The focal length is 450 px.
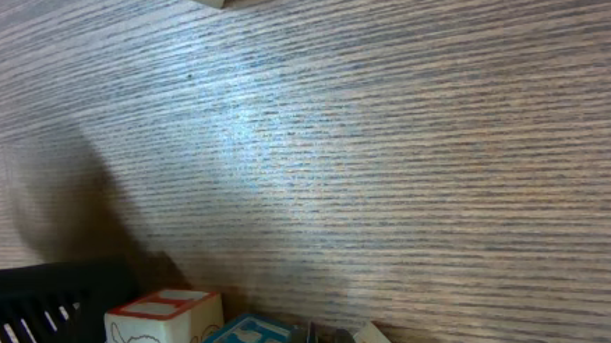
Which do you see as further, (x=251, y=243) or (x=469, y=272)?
(x=251, y=243)

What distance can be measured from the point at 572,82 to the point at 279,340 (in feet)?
0.374

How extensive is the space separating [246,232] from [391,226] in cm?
5.3

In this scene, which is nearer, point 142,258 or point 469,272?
point 469,272

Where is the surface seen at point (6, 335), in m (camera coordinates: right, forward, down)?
(-0.103, 0.156, 0.057)

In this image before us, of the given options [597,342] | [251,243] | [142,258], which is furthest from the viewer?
[142,258]

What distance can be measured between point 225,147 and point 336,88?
46 mm

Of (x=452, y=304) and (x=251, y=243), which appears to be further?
(x=251, y=243)

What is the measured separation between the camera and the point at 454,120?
0.126m

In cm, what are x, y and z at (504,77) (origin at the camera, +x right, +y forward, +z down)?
(5.3, 11.9, -2.5)

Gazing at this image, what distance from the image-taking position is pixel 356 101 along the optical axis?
138 millimetres

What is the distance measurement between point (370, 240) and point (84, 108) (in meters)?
0.132

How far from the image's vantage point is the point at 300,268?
0.152 metres

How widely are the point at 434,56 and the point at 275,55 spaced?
51mm

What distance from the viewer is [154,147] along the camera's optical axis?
17.6 centimetres

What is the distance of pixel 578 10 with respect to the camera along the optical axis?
0.361 ft

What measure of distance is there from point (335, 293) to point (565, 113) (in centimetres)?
8.6

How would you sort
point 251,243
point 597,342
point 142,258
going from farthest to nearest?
point 142,258, point 251,243, point 597,342

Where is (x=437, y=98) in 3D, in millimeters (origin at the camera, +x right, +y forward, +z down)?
(37, 127, -21)

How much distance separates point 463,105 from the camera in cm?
12.4

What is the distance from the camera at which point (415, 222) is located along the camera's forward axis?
133 mm

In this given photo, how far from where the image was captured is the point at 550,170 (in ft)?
0.381

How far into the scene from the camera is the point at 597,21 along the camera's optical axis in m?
0.108
